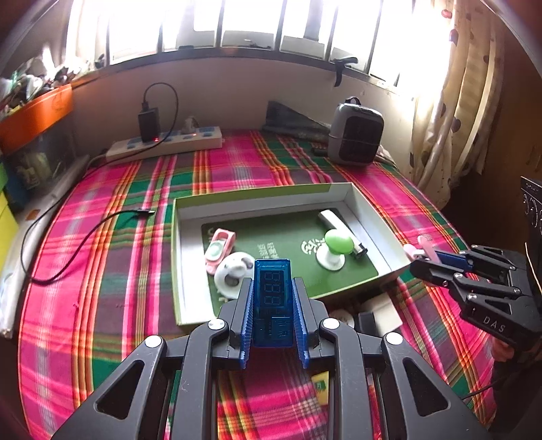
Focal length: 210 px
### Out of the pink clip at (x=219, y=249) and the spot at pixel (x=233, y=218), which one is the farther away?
The spot at pixel (x=233, y=218).

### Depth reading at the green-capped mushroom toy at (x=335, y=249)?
Around 200mm.

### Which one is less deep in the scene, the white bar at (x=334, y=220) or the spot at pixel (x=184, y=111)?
The white bar at (x=334, y=220).

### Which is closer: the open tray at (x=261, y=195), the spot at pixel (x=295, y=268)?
The spot at pixel (x=295, y=268).

